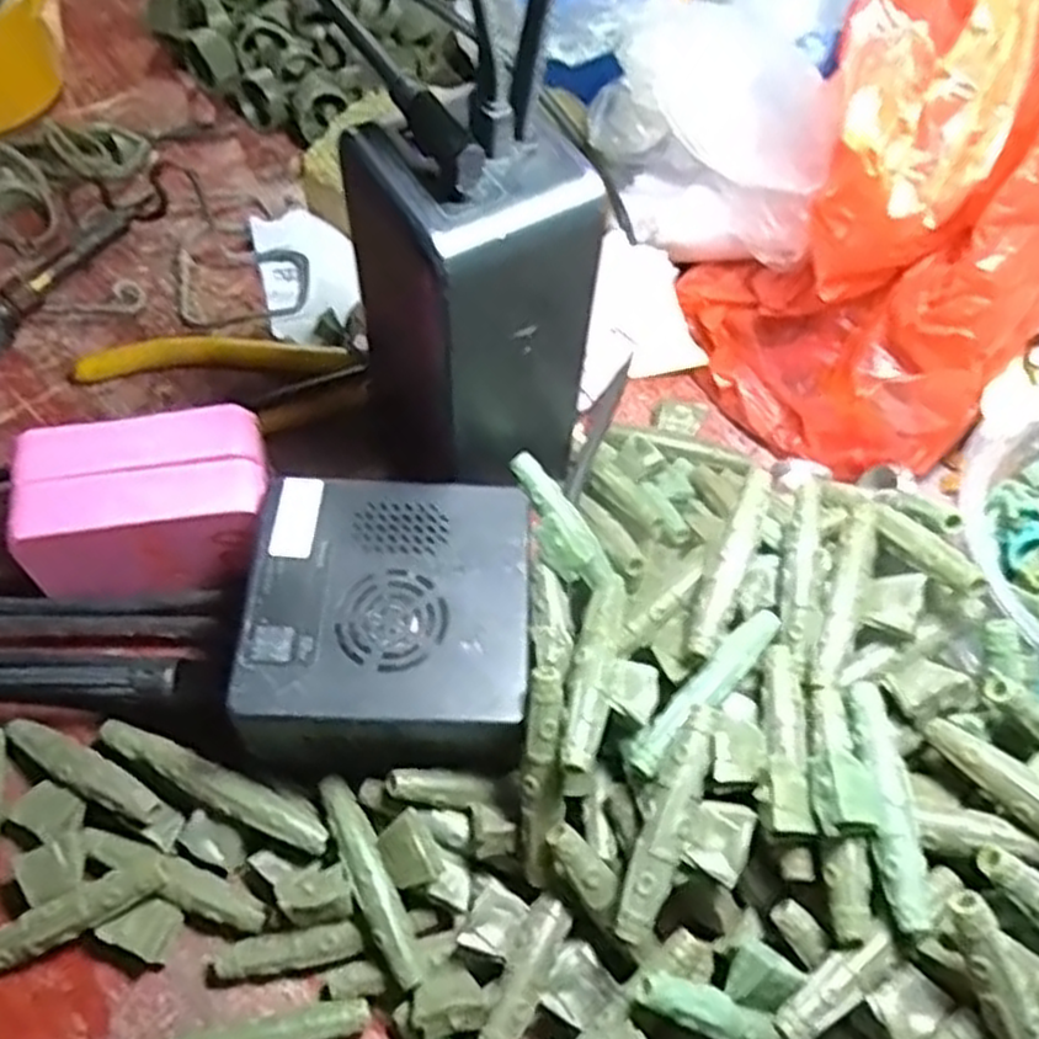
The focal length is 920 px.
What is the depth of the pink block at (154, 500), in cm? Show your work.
Edges: (9, 491), (267, 490)
Physical size ≈ 8.0 cm
Size in pixels = √((267 - 9)² + (491 - 490)²) = 258 px
Distance = focal length · physical size / size in pixels = 920 · 8.0 / 258 = 28.5 cm
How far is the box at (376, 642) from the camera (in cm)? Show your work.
Edges: (238, 630), (527, 630)
Physical size ≈ 8.0 cm
Size in pixels = 527 - 238 = 289 px
Distance = focal length · physical size / size in pixels = 920 · 8.0 / 289 = 25.5 cm
